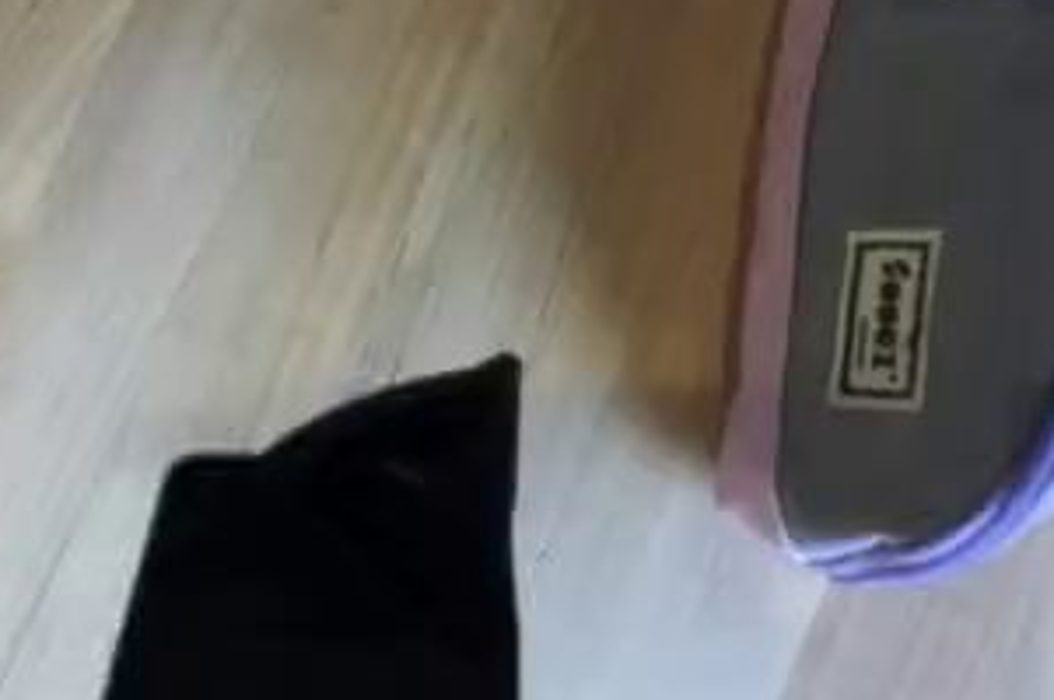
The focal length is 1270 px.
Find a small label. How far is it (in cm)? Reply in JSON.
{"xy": [891, 257], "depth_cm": 27.4}
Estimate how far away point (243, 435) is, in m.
0.330
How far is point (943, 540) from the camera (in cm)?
25.3
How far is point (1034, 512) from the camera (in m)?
0.246
